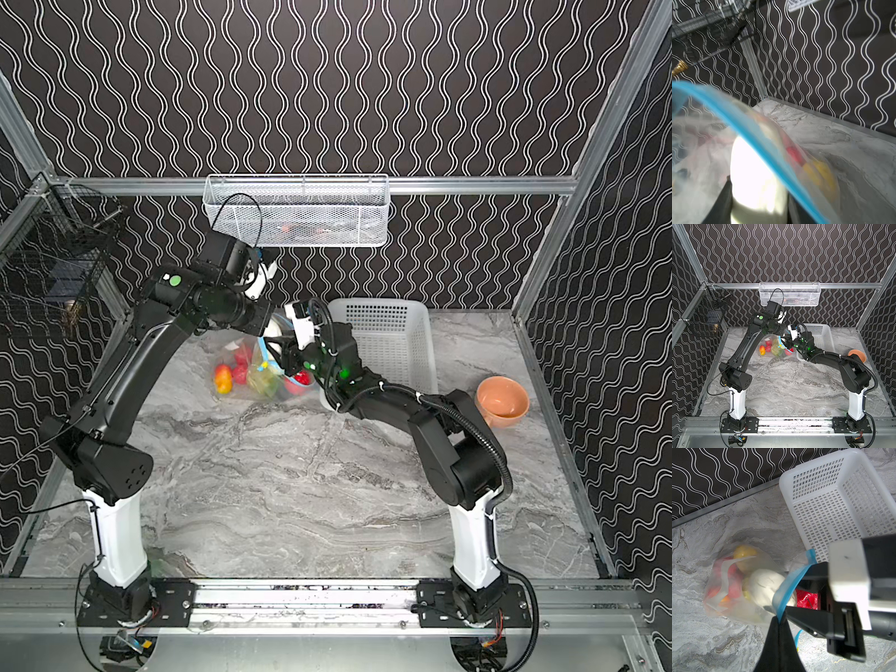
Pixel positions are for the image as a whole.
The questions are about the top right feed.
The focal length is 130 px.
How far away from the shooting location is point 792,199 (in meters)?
0.074

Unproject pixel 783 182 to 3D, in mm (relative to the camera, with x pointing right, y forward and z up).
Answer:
(-1, 73, -37)

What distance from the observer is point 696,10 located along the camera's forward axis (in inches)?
15.55

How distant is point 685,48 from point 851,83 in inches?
22.31

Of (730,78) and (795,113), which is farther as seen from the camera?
(730,78)

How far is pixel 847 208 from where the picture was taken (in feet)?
0.854

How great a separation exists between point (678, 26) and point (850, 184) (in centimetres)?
64.5

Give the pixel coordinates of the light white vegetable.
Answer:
[751,170]

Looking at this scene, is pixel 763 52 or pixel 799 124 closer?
pixel 799 124

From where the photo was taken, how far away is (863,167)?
31.1 centimetres

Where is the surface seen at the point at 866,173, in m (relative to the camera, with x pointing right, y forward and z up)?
(0.162, 0.301, -0.119)

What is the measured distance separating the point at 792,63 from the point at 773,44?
0.108m

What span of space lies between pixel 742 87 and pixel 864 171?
0.550 metres

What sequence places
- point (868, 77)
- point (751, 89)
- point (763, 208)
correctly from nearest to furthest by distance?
point (763, 208) < point (868, 77) < point (751, 89)

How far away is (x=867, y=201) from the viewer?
0.265 meters

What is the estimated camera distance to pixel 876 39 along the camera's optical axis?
301 millimetres

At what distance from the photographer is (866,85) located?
36.1 centimetres

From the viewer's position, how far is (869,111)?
1.277ft
